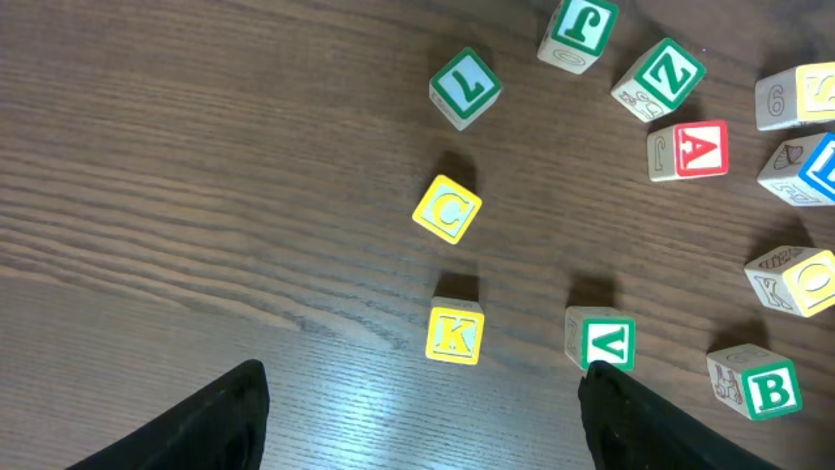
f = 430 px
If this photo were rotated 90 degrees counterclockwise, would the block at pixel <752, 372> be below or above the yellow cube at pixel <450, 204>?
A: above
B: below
A
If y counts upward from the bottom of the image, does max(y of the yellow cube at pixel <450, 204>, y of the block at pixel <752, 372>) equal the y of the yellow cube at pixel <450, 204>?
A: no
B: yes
B
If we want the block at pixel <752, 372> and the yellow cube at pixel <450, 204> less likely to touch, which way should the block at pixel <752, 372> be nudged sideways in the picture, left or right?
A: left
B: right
B
